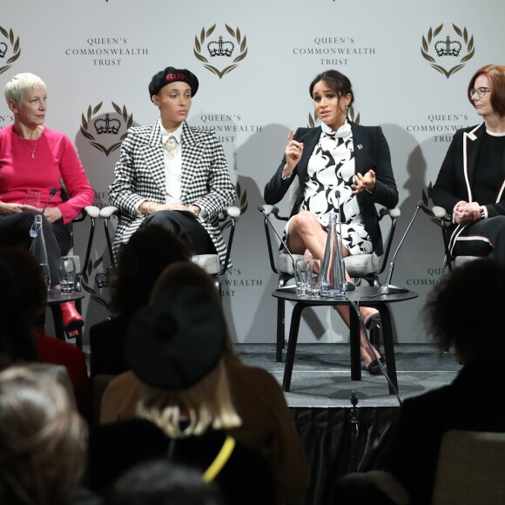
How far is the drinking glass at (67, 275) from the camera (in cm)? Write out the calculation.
Edge pixels: (68, 256), (67, 294)
Actual size ≈ 17.8 cm
Apparent size = √((68 − 67)² + (294 − 256)²) = 38 px
Focal length ≈ 1780 px
Distance from the camera = focal length × actual size / apparent size = 1780 × 17.8 / 38 = 833.8 cm
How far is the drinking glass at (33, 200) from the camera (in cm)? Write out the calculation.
Edge pixels: (36, 189), (36, 208)
Actual size ≈ 10.3 cm
Apparent size = 208 − 189 = 19 px
Distance from the camera = focal length × actual size / apparent size = 1780 × 10.3 / 19 = 964.9 cm
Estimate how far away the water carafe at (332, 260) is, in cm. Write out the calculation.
Edge pixels: (332, 213), (332, 296)
Actual size ≈ 37.1 cm
Apparent size = 296 − 213 = 83 px
Distance from the camera = focal length × actual size / apparent size = 1780 × 37.1 / 83 = 795.6 cm
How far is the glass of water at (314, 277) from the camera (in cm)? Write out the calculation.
Edge pixels: (314, 259), (313, 297)
Actual size ≈ 16.9 cm
Apparent size = √((314 − 313)² + (297 − 259)²) = 38 px
Distance from the camera = focal length × actual size / apparent size = 1780 × 16.9 / 38 = 791.6 cm
